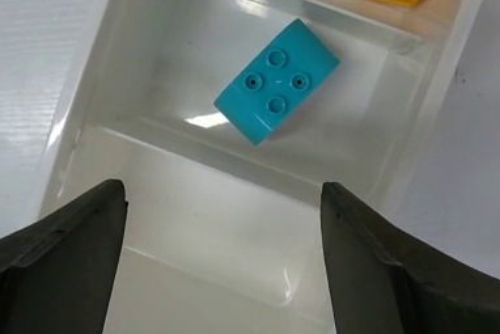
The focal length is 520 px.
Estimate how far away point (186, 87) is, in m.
0.296
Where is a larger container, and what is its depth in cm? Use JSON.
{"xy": [105, 66], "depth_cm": 22.7}
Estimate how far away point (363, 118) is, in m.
0.287
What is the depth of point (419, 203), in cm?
29.1
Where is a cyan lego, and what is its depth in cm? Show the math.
Pixel: (275, 79)
Edges: (234, 125), (320, 39)
Span in pixels = √((320 - 234)² + (125 - 39)²) = 122 px
True span ≈ 6.0 cm
Depth = focal length × true span / span in pixels = 520 × 6.0 / 122 = 25.6 cm
